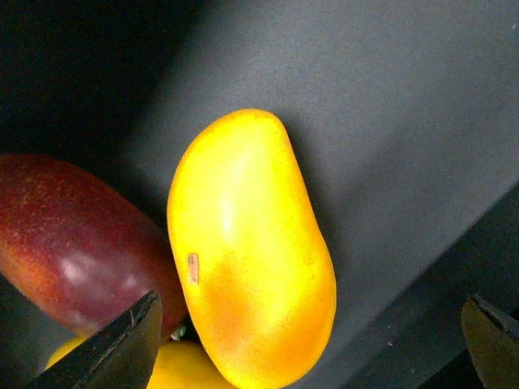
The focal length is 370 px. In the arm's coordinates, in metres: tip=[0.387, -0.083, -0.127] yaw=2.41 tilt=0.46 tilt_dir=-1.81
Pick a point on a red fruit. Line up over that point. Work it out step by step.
Red fruit: pixel (71, 243)
Going straight down, the gripper lands at: (327, 269)
Gap right in the image ~ -0.098 m
Gap up in the image ~ 0.009 m
Image right, in the arm's axes = (cos(yaw), sin(yaw)) = (cos(2.41), sin(2.41)) = (-0.744, 0.668)
Image up, in the arm's axes = (-sin(yaw), cos(yaw)) = (-0.668, -0.744)
Move = gap right * image right + gap up * image up = -0.098 * (-0.744, 0.668) + 0.009 * (-0.668, -0.744) = (0.067, -0.072) m
Goal = tip + move = (0.387, -0.083) + (0.067, -0.072) = (0.454, -0.155) m
Length of the move = sqrt(0.067**2 + (-0.072)**2) = 0.098 m
Lined up already (within 0.02 m)? 0.098 >= 0.02, so no
